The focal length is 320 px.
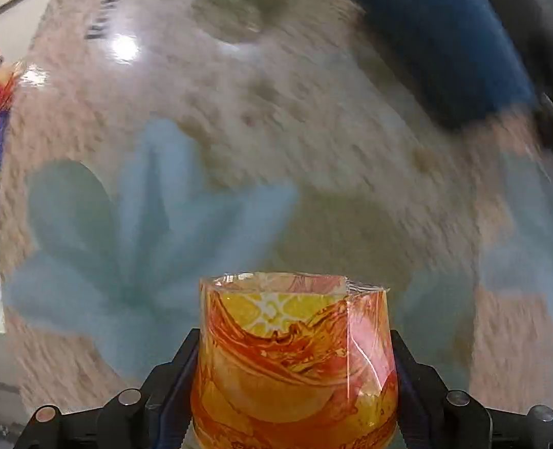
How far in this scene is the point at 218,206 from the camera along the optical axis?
0.163 m

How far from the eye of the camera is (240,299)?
0.209ft

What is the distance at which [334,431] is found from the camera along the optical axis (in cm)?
5.6

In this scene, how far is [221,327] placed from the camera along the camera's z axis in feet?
0.213

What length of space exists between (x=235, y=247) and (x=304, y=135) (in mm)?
71

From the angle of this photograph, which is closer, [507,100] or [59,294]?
[507,100]

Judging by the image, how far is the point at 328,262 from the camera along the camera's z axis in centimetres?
16.4

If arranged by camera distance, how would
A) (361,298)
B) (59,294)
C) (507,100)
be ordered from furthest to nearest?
(59,294), (507,100), (361,298)

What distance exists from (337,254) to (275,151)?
6.5 centimetres

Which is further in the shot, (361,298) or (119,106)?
(119,106)

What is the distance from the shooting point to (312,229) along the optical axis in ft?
0.540

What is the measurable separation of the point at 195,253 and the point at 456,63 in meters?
0.169

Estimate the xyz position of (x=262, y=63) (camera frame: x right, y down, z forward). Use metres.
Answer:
(-0.009, -0.096, 0.170)

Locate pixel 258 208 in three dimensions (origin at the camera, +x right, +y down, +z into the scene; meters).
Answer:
(-0.009, -0.009, 0.164)

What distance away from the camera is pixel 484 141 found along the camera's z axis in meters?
0.174

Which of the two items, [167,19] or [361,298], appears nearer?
[361,298]

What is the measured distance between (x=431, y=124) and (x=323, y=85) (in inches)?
2.78

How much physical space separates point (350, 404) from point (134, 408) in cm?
5.1

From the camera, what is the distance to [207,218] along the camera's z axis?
163mm

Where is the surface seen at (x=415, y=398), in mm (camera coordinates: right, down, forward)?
(34, 43, 63)

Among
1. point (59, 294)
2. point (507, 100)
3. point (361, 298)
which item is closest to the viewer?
point (361, 298)

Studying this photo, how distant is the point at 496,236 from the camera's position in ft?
0.557

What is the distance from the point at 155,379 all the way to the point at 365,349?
0.183 feet
